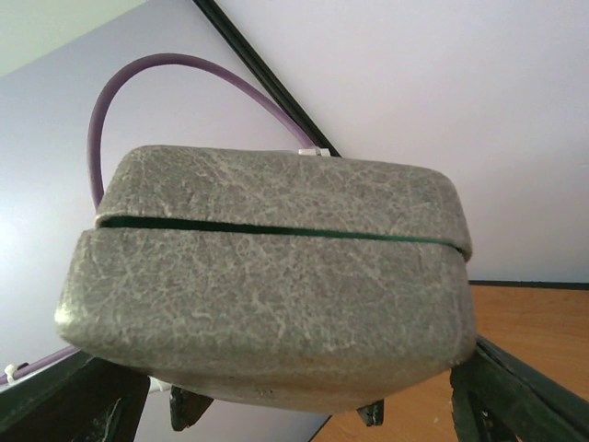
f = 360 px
> Tell me the distance from the viewpoint to the spot at (x=151, y=26). In m, please.
about 0.772m
> Tell me the distance from the viewpoint to the spot at (x=53, y=295). In m, please.
about 0.654m
> Tell me the distance from the viewpoint to the spot at (x=468, y=190). In m, please.
about 0.625m
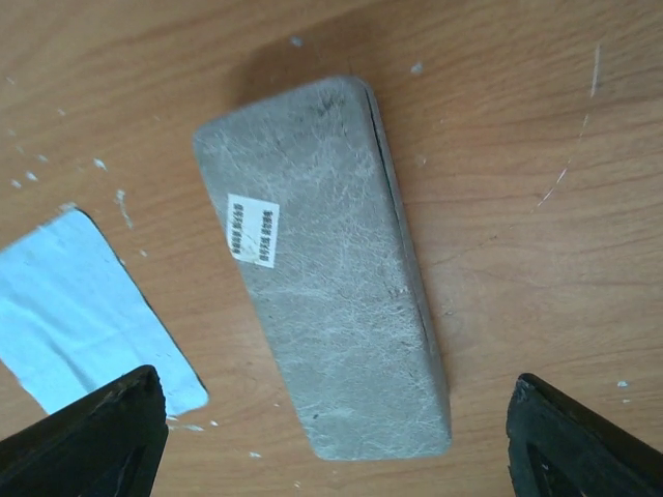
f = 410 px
> Tell me the distance from the viewpoint to the spot at (x=267, y=358). In m, please.
about 0.219m
> Tell me the distance from the viewpoint to the spot at (x=202, y=337). In m, please.
about 0.225m
> Tell me the distance from the viewpoint to the spot at (x=599, y=198). In m, please.
about 0.154m
